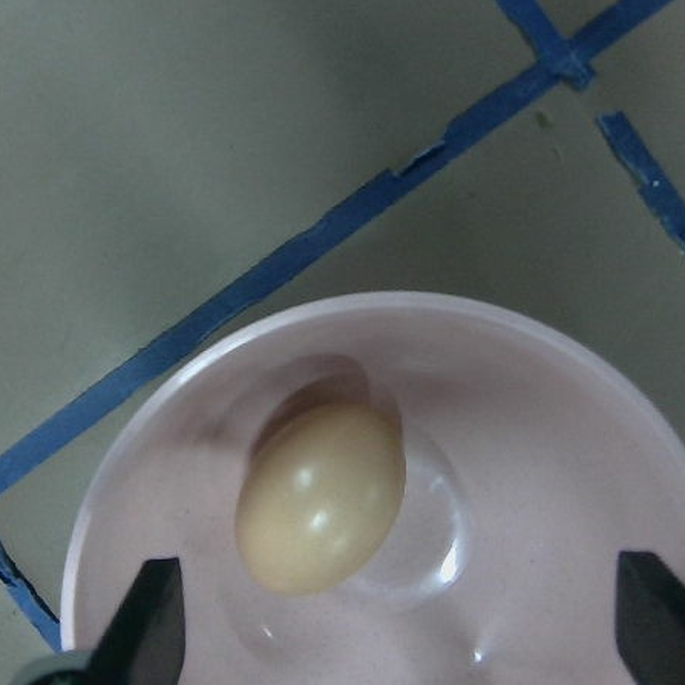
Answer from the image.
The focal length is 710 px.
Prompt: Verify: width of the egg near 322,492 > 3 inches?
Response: nope

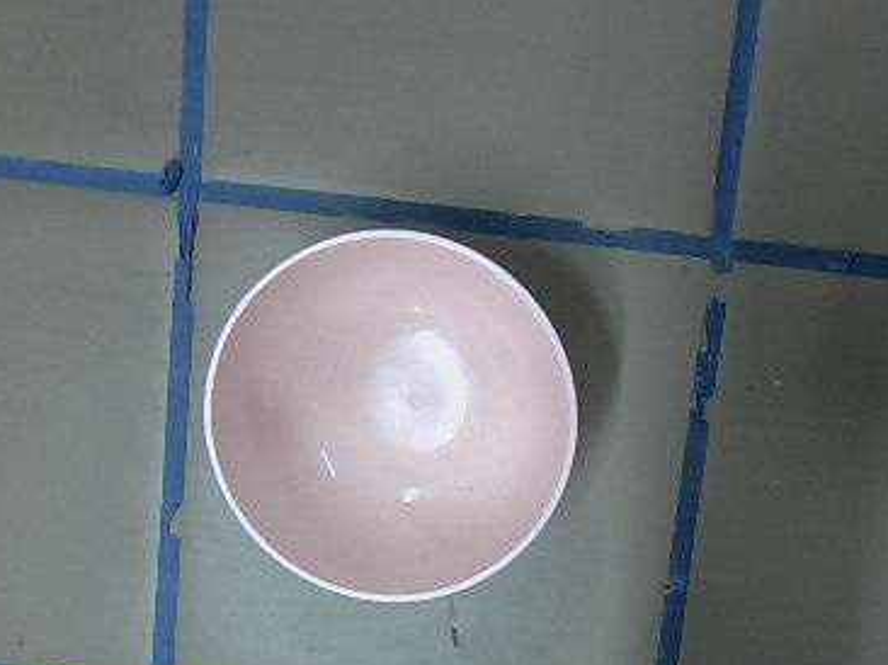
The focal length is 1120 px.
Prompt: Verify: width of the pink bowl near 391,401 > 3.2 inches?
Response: yep

